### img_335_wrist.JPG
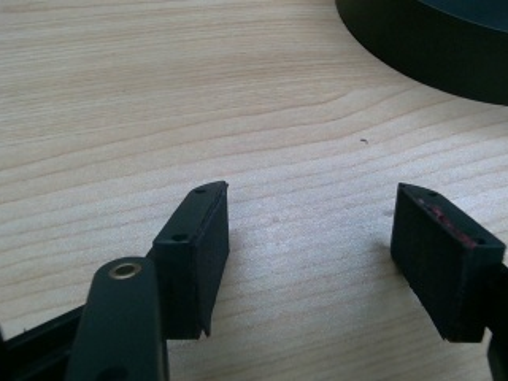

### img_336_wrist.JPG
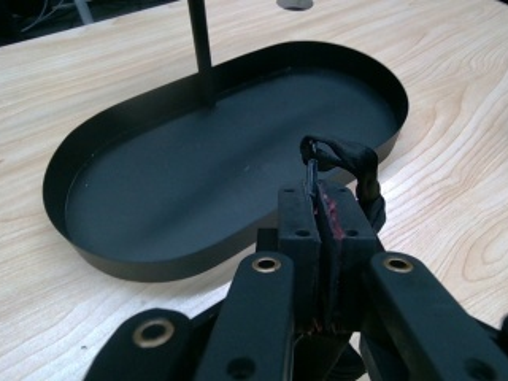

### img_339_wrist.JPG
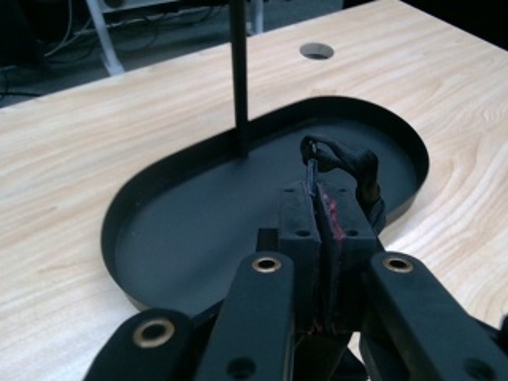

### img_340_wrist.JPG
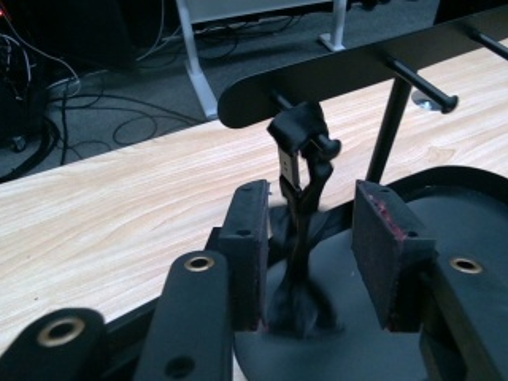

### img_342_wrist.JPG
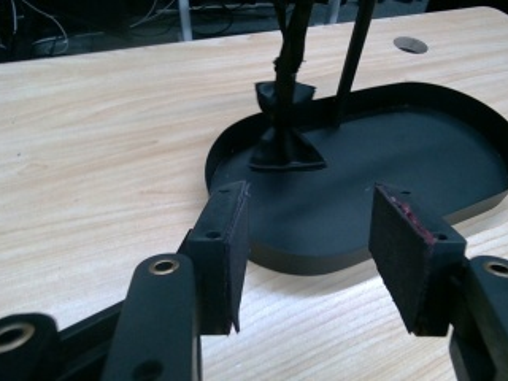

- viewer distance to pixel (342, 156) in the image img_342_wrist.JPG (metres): 0.319
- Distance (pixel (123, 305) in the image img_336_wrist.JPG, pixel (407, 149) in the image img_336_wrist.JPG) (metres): 0.248
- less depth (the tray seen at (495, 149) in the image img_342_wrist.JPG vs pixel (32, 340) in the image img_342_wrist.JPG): pixel (32, 340) in the image img_342_wrist.JPG
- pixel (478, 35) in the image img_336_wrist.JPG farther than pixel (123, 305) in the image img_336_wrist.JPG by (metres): 0.191
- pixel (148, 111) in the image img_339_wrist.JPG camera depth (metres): 0.396
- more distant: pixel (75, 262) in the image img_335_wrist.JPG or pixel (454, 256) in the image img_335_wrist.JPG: pixel (75, 262) in the image img_335_wrist.JPG
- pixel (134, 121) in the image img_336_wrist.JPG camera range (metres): 0.297
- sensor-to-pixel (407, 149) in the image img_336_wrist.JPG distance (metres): 0.290
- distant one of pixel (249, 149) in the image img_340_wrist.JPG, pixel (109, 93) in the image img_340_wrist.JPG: pixel (109, 93) in the image img_340_wrist.JPG
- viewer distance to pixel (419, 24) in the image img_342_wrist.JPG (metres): 0.519
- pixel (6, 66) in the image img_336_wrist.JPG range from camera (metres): 0.366
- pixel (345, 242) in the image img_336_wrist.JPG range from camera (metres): 0.076
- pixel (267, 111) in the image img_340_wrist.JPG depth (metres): 0.150
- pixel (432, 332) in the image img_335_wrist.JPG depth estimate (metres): 0.092
